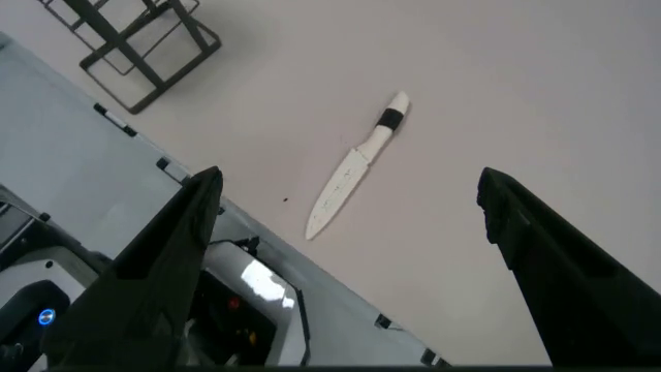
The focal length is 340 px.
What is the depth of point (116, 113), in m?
0.42
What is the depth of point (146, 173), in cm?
125.6
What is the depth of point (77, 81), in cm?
44.4
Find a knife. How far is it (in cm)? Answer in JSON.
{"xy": [352, 169], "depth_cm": 36.4}
